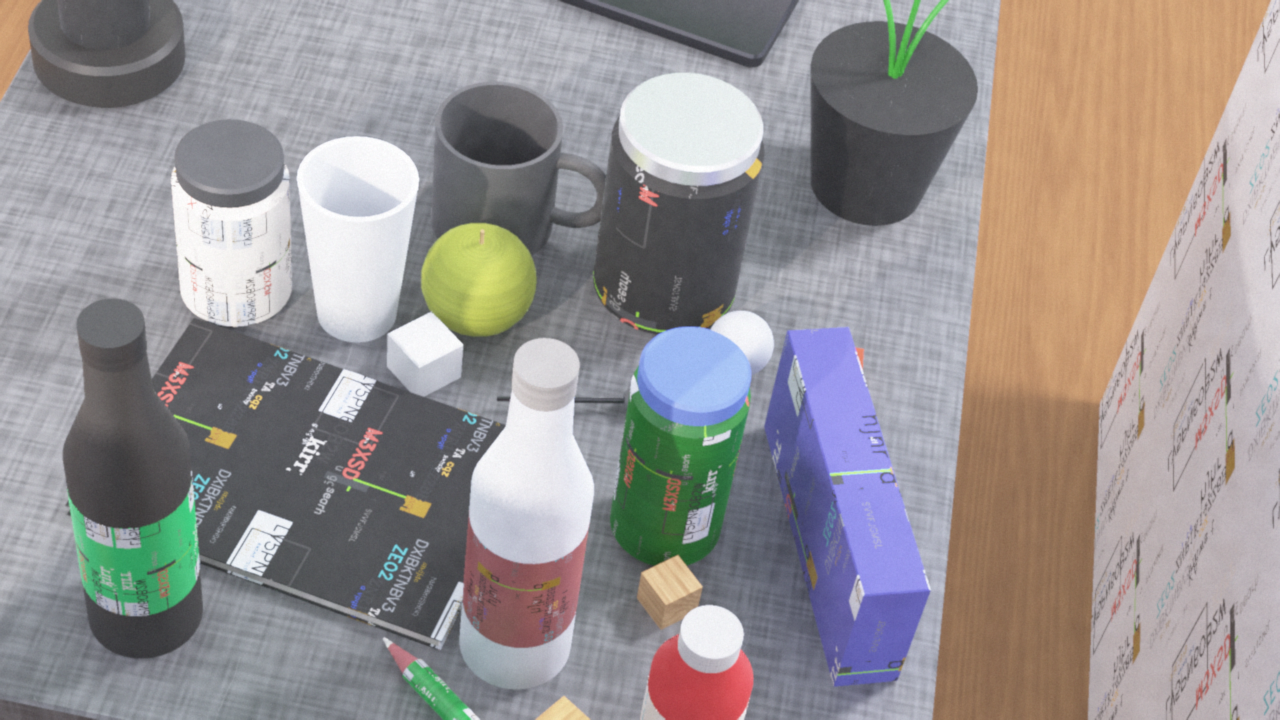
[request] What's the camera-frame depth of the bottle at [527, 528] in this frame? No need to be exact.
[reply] 1014 mm, roughly.
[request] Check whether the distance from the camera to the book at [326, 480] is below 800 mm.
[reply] no
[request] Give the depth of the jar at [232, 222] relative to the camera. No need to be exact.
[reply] 1190 mm, roughly.
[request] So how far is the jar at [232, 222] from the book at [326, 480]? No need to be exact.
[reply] Close to 155 mm.
